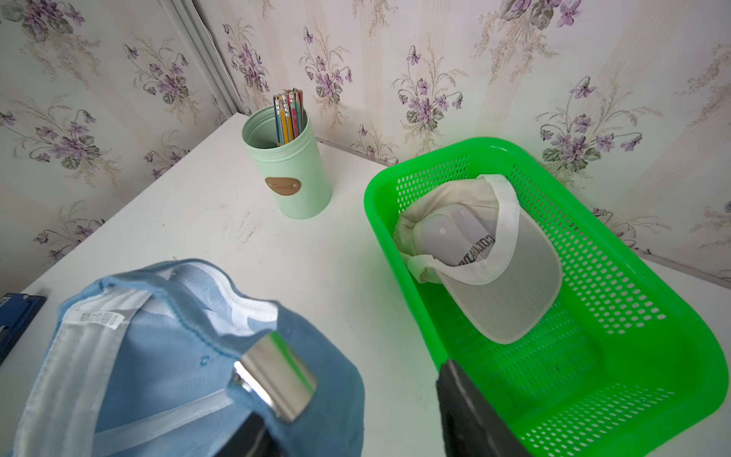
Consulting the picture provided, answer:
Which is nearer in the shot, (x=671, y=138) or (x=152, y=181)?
(x=671, y=138)

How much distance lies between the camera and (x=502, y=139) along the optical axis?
415 mm

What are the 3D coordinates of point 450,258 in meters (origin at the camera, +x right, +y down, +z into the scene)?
(0.118, 0.042, 0.365)

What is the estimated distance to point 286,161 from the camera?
1.229 ft

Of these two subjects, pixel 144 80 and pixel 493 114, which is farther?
pixel 144 80

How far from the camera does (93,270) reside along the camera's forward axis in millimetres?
460

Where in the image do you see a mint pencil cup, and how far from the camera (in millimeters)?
(288,173), 394 millimeters

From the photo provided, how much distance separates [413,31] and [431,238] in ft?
0.939

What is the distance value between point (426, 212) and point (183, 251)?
444 millimetres

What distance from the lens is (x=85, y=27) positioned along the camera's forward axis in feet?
1.453

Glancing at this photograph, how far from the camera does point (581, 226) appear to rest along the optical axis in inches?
13.15

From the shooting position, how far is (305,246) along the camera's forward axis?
45.3 centimetres

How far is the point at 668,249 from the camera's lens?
0.402 m

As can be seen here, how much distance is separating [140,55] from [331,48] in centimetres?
39.8

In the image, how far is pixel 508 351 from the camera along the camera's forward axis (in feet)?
1.107

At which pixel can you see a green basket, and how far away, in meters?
(398, 170), 0.401 meters

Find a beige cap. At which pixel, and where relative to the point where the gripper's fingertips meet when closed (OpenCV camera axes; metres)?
(487, 258), offset (0.175, -0.008, 0.282)

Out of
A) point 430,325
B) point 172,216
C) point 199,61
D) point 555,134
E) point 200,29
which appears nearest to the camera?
point 430,325

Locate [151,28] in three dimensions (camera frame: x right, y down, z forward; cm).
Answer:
(-43.8, -37.3, 51.5)

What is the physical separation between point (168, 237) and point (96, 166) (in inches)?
8.62
